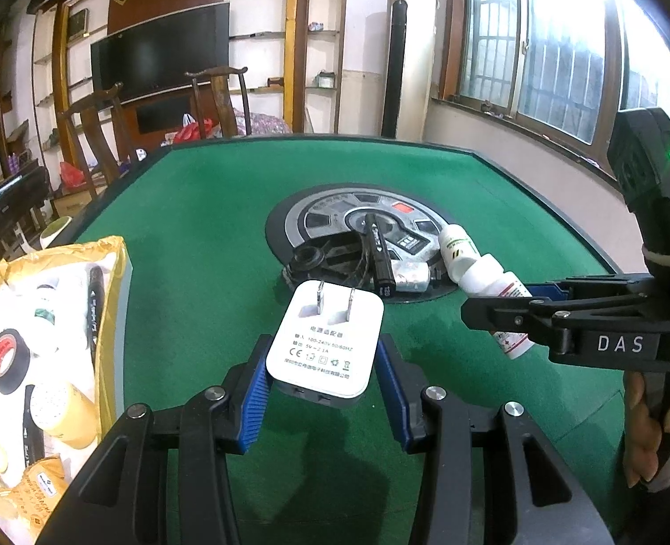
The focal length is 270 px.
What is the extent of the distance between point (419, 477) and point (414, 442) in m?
0.089

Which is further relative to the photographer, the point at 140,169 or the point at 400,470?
the point at 140,169

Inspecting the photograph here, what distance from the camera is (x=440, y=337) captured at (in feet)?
0.635

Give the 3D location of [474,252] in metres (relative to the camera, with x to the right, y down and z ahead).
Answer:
(0.122, -0.018, 0.217)

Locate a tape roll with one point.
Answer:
[5, 356]

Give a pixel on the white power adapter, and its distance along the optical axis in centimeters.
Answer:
(324, 342), 10.3 centimeters

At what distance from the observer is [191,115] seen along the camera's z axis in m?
1.711

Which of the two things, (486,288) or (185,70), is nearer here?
(486,288)

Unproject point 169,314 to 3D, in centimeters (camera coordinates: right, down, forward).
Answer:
(-13.3, 3.4, 19.0)

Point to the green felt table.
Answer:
(204, 210)

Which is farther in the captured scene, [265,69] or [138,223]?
[265,69]

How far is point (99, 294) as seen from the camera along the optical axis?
159 mm

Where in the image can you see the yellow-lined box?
(112,263)

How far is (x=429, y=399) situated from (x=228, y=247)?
240 millimetres

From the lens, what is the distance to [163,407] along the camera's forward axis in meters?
0.132

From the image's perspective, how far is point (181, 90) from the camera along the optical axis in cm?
154.1

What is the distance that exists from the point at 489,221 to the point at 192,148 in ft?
2.069

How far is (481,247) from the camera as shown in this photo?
29.4 centimetres

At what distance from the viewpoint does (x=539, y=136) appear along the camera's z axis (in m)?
0.944

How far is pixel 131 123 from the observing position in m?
1.594

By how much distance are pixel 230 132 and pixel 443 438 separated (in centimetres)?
158.8
